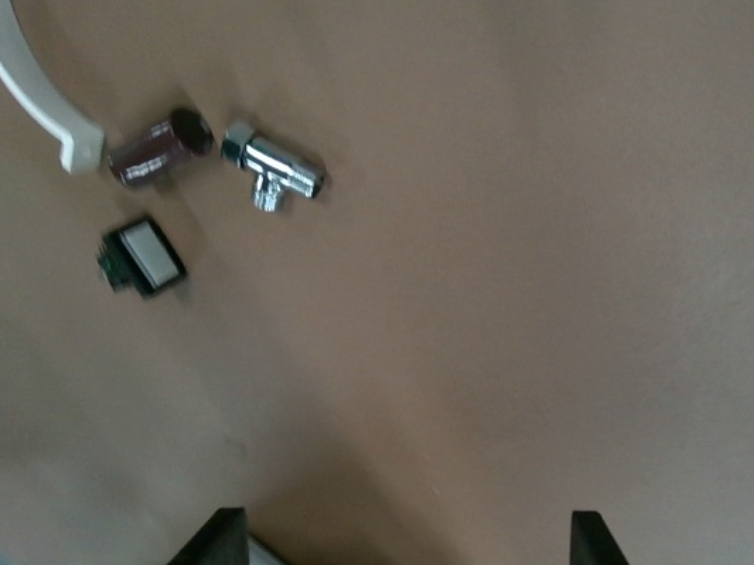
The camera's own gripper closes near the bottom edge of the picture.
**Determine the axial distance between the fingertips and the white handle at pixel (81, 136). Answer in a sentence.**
The fingertips would draw level with the white handle at pixel (81, 136) after a forward move of 19.4 centimeters.

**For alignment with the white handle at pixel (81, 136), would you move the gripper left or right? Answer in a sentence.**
Horizontally, the white handle at pixel (81, 136) is offset from the gripper to the left.

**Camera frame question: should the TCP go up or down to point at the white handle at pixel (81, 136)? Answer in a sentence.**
To point right at the white handle at pixel (81, 136), the image-frame shift for the gripper is up.

